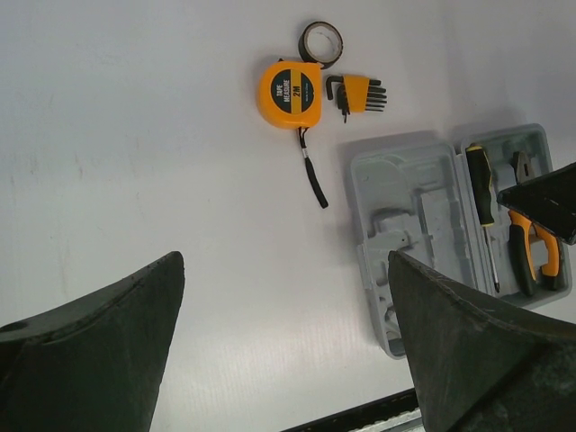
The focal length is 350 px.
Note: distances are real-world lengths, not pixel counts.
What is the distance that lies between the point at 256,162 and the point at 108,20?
0.563 feet

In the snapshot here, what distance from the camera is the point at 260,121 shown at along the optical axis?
1.075 feet

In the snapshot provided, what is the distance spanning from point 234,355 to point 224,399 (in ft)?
0.131

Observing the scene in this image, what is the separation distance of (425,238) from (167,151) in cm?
26.4

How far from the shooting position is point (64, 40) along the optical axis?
0.931ft

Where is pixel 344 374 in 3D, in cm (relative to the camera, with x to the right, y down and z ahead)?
(5.3, 15.7, 34.6)

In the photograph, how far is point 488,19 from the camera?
0.402m

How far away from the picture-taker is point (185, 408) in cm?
30.5

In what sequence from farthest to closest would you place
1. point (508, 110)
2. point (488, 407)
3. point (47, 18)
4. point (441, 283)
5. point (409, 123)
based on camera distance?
point (508, 110) > point (409, 123) > point (47, 18) > point (441, 283) > point (488, 407)

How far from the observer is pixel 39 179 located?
0.277 meters

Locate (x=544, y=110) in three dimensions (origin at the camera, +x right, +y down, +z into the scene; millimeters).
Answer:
(310, -130, 423)

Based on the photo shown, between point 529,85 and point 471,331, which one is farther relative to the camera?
point 529,85

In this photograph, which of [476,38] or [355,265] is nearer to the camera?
[355,265]

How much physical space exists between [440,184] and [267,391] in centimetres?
27.2

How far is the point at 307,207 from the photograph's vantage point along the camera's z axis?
13.33 inches

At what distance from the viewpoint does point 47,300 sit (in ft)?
0.910

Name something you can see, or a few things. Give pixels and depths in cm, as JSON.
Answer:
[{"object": "orange tape measure", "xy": [290, 93], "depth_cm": 31.5}]

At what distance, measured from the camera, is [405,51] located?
0.372 meters
